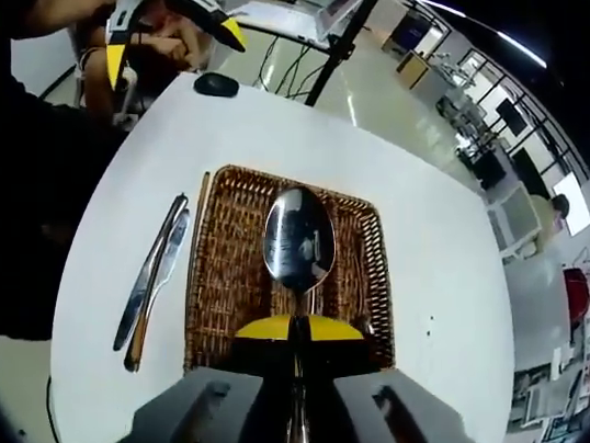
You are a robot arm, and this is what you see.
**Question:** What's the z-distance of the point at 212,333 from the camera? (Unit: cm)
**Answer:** About 22.6cm.

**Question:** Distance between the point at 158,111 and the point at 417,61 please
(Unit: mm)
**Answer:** About 5269mm.

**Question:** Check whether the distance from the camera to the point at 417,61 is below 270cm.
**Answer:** No.

